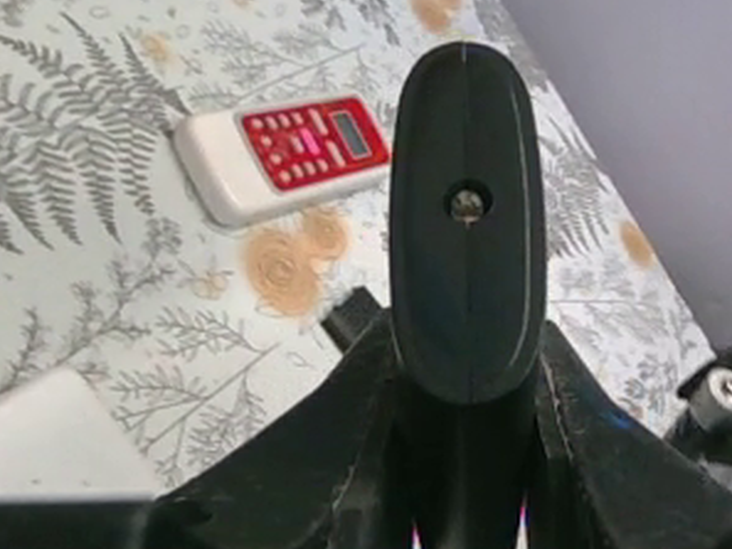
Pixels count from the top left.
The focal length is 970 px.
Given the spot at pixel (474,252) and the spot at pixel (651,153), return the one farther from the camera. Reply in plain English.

Of the spot at pixel (474,252) and the spot at pixel (651,153), the one sitting further away is the spot at pixel (651,153).

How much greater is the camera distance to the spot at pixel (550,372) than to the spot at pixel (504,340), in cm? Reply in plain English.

Along the viewing axis, the spot at pixel (550,372) lies beyond the spot at pixel (504,340) by 3.2 centimetres.

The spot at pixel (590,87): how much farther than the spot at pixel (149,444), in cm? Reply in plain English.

The depth of the spot at pixel (590,87) minus the depth of the spot at pixel (149,444) comes out to 40.6 centimetres.

